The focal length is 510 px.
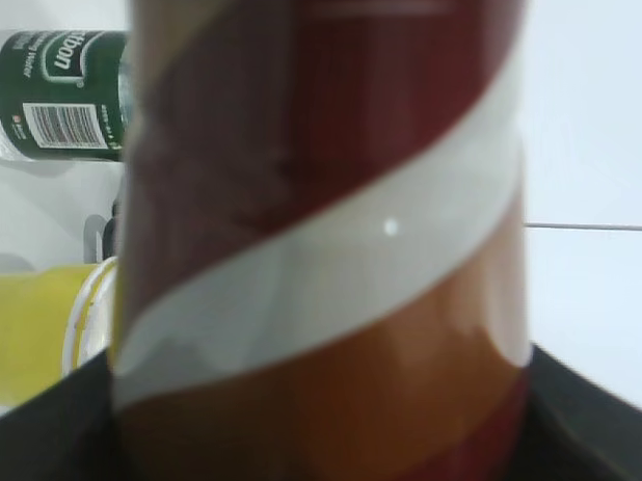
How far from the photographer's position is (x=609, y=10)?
0.484 meters

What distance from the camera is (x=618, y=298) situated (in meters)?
0.542

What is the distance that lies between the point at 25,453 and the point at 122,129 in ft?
0.548

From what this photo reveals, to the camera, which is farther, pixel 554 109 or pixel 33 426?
pixel 554 109

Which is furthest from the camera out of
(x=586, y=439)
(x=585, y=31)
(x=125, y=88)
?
(x=585, y=31)

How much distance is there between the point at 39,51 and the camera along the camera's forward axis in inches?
8.24

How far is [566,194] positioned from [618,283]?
0.364 feet

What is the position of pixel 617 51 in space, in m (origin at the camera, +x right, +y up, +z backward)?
(0.288, 0.184, -0.490)

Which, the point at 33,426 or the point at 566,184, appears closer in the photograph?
the point at 33,426

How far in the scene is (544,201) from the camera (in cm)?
52.1

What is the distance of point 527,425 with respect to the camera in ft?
0.234

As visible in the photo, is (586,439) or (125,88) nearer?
(586,439)

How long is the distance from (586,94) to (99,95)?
46.7 centimetres

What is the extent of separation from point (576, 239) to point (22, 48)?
1.668ft

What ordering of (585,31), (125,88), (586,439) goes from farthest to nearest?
(585,31), (125,88), (586,439)

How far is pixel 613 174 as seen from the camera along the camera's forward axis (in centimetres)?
51.8

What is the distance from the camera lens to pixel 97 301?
0.181m

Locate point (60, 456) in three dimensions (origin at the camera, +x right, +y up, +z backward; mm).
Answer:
(-31, -26, -62)

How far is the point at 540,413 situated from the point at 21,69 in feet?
0.735

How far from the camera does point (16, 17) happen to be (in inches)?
10.06

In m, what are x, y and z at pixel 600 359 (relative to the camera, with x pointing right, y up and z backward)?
(0.298, -0.127, -0.551)

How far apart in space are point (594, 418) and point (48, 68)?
221mm

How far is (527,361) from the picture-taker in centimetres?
8.6
